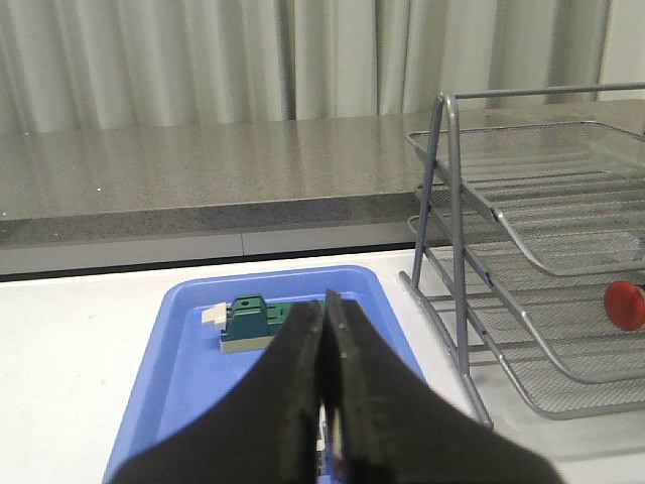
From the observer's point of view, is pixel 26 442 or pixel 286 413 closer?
pixel 286 413

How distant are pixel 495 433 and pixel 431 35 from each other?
1.33 meters

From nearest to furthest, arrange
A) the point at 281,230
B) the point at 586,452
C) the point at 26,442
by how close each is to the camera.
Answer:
1. the point at 586,452
2. the point at 26,442
3. the point at 281,230

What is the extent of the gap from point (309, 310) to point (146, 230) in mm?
643

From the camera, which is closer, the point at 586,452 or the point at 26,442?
the point at 586,452

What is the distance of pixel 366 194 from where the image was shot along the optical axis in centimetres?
71.8

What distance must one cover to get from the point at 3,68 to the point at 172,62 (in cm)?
39.4

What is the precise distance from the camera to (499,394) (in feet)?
1.53

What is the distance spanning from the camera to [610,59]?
4.346ft

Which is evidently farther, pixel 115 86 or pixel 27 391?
pixel 115 86

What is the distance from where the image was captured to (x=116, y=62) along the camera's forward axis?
1.24 m

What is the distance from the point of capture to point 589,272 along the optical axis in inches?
13.89

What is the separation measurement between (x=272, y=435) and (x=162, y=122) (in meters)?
1.32

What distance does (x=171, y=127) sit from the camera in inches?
49.51

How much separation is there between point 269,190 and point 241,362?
30.3 centimetres

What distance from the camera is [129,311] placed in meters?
0.62

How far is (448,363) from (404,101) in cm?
94.4

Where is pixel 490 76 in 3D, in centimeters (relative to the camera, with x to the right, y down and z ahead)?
(44.1, -37.9, 131.5)

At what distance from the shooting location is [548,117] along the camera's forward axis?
1.05m

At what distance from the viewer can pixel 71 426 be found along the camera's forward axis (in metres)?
0.45

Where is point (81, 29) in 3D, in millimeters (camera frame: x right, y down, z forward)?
(-577, -452, 1186)

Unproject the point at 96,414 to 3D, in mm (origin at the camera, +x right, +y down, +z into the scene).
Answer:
(-211, 181, 463)

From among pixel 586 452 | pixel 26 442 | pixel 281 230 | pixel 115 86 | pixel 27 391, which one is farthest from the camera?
pixel 115 86
